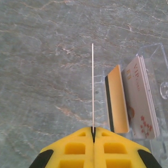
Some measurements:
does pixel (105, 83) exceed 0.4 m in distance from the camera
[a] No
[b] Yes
a
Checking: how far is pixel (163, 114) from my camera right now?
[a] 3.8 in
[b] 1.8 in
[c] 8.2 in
c
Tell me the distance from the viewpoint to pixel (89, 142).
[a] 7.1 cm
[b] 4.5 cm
a
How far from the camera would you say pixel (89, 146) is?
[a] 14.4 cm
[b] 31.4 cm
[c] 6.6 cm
c
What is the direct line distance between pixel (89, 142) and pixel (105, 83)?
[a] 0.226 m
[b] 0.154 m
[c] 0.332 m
b
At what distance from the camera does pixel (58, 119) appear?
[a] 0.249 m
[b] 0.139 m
a
